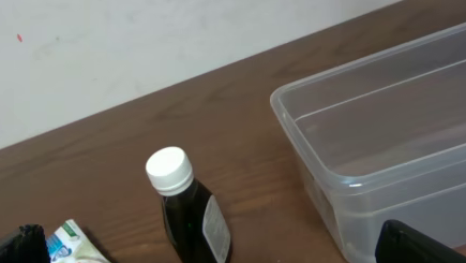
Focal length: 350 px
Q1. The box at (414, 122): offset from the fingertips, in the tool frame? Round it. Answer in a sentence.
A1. It's 20 cm right, 8 cm down and 23 cm forward.

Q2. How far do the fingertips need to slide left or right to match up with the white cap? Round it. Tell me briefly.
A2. Close to 2 cm left.

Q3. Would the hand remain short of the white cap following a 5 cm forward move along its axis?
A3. Yes

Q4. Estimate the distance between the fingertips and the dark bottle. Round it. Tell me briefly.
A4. Approximately 16 cm.

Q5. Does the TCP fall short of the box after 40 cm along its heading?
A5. No

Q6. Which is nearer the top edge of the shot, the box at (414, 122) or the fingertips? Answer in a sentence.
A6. The box at (414, 122) is nearer the top of the shot than the fingertips.

